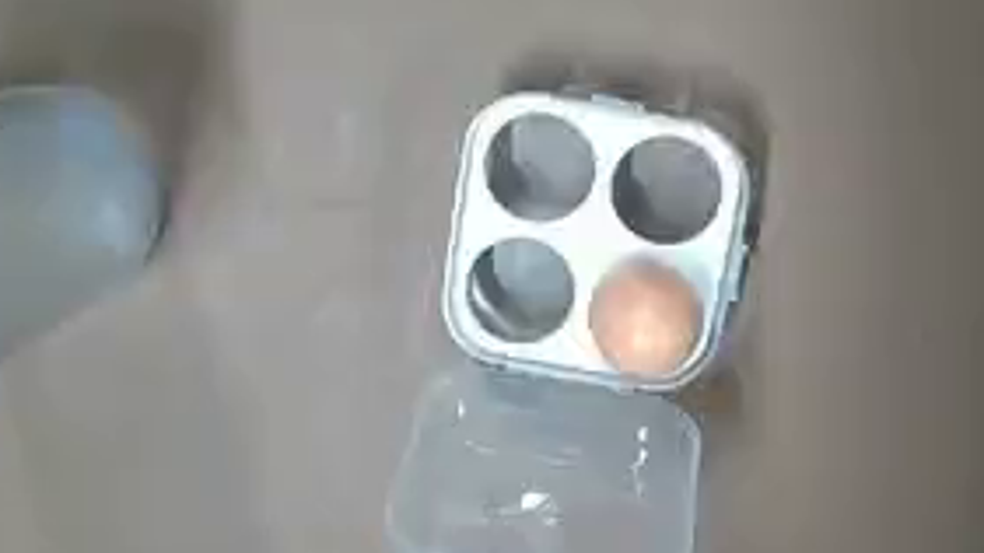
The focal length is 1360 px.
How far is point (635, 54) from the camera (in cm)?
51.1
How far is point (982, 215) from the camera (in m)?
0.52
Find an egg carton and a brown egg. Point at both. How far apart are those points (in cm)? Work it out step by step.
Egg carton: at (576, 183), depth ≈ 51.2 cm
Brown egg: at (646, 313), depth ≈ 48.5 cm
Offset in the image plane ≈ 5.6 cm
Depth offset = 51.2 - 48.5 = 2.7 cm
Straight-line distance = sqrt(offset in the image plane^2 + depth offset^2) = sqrt(5.6^2 + 2.7^2) = 6.2 cm
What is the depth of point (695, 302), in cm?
49.8
